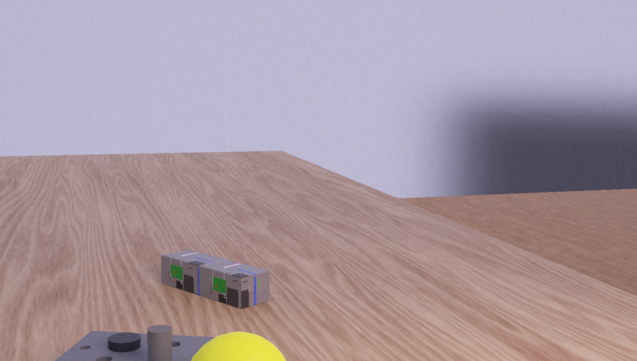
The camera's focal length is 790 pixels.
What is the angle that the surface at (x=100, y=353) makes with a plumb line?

88°

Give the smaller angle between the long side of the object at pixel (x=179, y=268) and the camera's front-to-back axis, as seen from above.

47°

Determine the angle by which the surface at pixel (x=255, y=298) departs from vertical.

0°

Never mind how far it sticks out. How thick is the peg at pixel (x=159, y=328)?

16 millimetres

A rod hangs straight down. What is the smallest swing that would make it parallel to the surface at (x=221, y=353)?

55°

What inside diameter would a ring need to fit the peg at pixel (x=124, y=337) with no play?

23 millimetres

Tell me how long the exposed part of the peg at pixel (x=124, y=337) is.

7 millimetres

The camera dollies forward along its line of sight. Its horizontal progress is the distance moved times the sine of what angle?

82°

